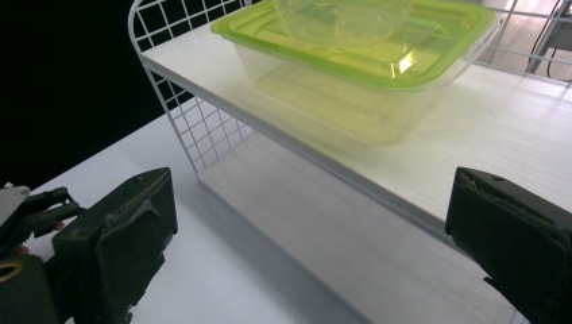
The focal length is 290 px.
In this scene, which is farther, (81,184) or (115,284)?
(81,184)

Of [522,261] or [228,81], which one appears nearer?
[522,261]

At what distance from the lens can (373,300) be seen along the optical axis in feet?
0.940

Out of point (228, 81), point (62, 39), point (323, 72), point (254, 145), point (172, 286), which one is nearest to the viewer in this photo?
point (323, 72)

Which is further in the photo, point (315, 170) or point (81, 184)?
point (81, 184)

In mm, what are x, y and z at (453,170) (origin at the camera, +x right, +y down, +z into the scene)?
(88, 5, 153)

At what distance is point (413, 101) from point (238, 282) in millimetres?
268

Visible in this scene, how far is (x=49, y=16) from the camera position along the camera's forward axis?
32.51 inches

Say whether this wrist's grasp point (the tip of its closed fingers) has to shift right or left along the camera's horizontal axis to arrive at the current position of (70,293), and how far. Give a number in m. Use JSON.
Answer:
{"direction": "left", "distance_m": 0.052}

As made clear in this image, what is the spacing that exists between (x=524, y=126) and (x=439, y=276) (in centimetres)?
18.5

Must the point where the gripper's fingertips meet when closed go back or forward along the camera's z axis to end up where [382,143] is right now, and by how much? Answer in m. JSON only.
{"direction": "forward", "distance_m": 0.058}

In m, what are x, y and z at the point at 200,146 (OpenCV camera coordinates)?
(-0.143, -0.025, 0.494)

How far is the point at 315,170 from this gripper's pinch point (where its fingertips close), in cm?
30.0

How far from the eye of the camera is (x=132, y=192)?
0.074m

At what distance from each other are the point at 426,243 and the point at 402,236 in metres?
0.025

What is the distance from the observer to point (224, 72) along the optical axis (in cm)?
25.5

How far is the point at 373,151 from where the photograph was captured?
0.552 feet

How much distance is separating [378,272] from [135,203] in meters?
0.289

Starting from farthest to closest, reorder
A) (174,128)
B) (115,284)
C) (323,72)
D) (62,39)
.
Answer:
(62,39) → (174,128) → (323,72) → (115,284)

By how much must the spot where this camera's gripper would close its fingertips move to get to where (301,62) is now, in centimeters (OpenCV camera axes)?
(0.0, -5.9, 4.2)

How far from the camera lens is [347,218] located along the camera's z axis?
0.353m

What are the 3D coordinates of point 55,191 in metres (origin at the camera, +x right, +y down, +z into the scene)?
(-0.258, 0.033, 0.327)

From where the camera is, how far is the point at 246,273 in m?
0.336

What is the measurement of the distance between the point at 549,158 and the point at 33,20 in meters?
1.132

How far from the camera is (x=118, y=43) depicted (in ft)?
3.224

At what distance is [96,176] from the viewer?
18.68 inches

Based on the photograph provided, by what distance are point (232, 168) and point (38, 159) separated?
848 mm
